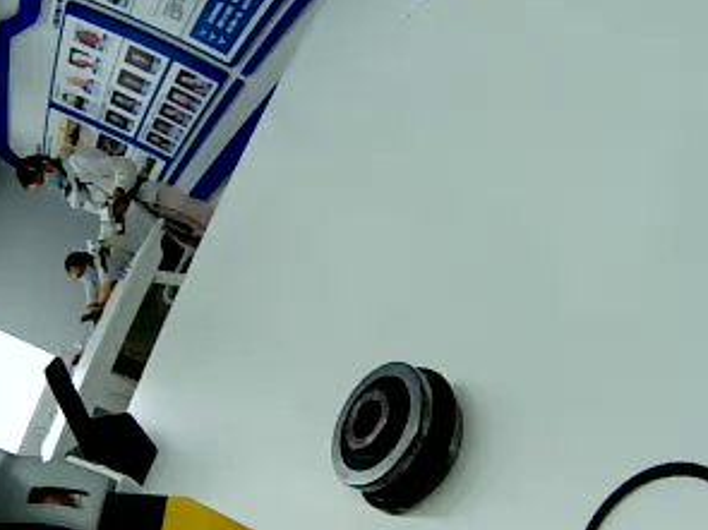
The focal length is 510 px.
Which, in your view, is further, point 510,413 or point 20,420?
point 20,420

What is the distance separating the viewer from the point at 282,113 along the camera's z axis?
0.719m

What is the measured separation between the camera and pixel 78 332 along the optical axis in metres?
3.682

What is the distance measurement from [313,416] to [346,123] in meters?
0.274

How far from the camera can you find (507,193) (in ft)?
0.620

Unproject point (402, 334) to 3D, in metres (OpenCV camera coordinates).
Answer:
(0.019, 0.026, 0.196)

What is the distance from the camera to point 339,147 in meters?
0.396

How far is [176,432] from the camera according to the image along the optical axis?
368 millimetres

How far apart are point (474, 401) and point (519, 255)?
52mm

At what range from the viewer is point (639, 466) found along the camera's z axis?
0.306ft

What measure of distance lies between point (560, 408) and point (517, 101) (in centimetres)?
14.7

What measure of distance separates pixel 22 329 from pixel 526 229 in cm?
427.1

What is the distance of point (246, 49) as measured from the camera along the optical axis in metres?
2.612

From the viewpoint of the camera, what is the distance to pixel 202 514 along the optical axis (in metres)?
0.128

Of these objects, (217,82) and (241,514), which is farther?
(217,82)

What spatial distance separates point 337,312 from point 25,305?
4204 millimetres

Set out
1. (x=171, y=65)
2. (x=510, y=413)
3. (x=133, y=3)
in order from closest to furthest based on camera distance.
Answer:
1. (x=510, y=413)
2. (x=133, y=3)
3. (x=171, y=65)

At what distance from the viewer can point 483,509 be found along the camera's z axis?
0.119 m

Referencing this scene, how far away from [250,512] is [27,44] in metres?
3.487

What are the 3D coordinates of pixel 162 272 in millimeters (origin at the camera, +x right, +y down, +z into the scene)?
(-776, 12, 1974)

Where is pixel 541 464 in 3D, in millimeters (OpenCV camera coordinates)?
(49, 46, 115)

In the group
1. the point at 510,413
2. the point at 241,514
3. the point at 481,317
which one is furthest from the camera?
the point at 241,514
